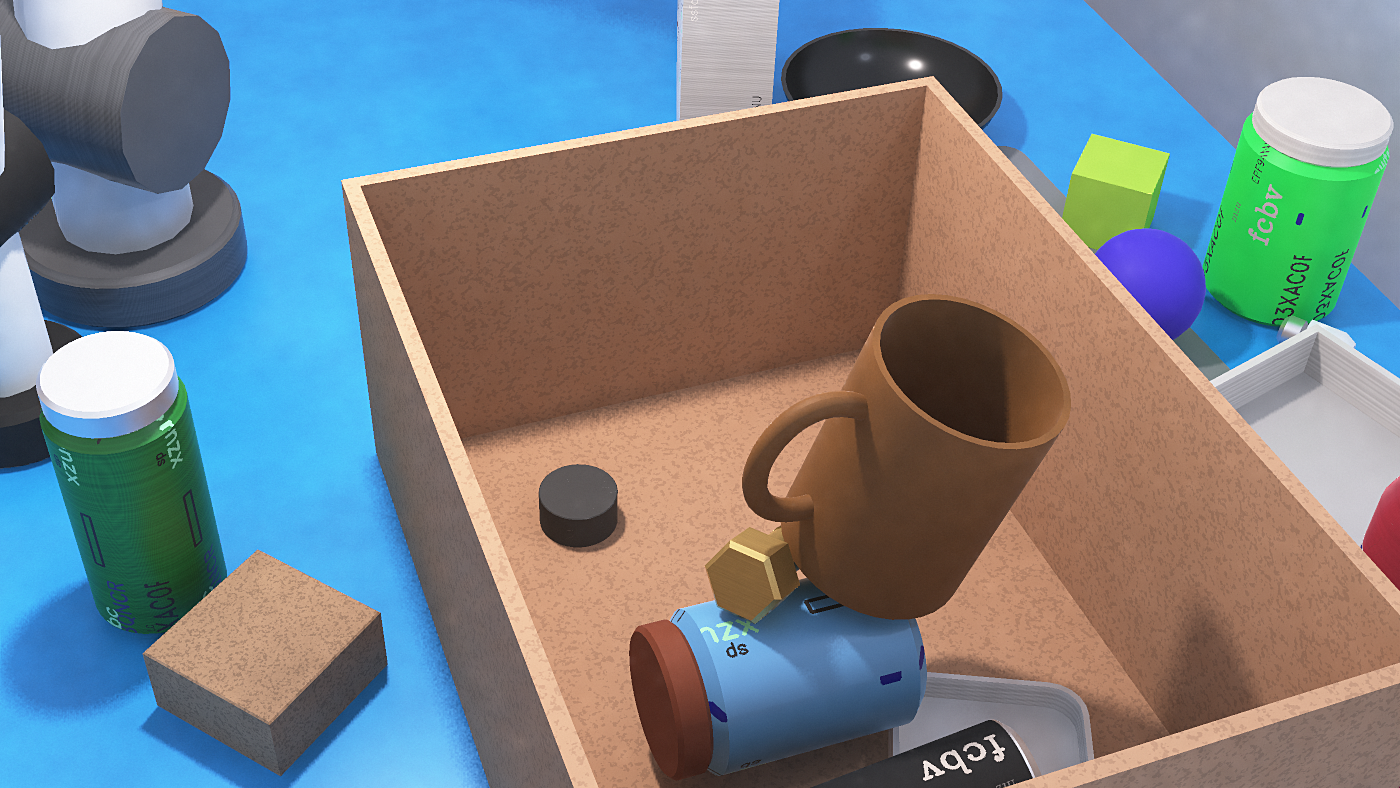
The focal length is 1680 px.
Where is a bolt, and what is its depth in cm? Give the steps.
Position in the image: (753, 574)
Opposite edges: (716, 603), (788, 546)
Span in the image = √((788 - 716)² + (603 - 546)²) = 92 px
Actual span ≈ 3.8 cm
Distance from the camera = focal length · actual span / span in the image = 1680 · 3.8 / 92 = 69.4 cm
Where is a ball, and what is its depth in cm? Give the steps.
Position in the image: (1158, 275)
Opposite edges: (1125, 232), (1198, 313)
Span in the image = √((1198 - 1125)² + (313 - 232)²) = 109 px
Actual span ≈ 6.0 cm
Distance from the camera = focal length · actual span / span in the image = 1680 · 6.0 / 109 = 92.5 cm
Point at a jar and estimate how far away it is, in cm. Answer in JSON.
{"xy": [131, 478], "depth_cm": 71.0}
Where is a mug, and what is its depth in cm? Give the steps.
Position in the image: (904, 471)
Opposite edges: (812, 581), (993, 310)
Span in the image = √((993 - 812)² + (581 - 310)²) = 326 px
Actual span ≈ 13.0 cm
Distance from the camera = focal length · actual span / span in the image = 1680 · 13.0 / 326 = 67.0 cm
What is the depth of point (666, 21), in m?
1.225
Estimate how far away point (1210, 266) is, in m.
0.990
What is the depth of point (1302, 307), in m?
0.965
